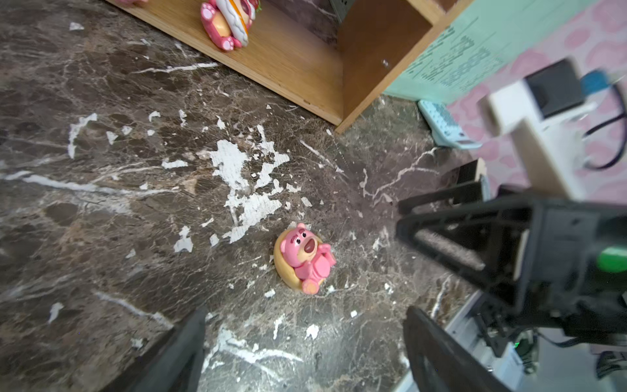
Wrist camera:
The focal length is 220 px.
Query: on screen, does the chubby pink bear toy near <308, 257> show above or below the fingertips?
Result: above
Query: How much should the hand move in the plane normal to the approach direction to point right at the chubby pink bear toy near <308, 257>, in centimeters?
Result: right by 0.1 / down by 5.2
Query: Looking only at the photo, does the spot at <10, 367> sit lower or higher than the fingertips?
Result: lower
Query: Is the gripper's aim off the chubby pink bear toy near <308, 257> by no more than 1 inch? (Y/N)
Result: N
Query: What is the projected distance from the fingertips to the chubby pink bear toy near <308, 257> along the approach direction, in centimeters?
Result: 9.4
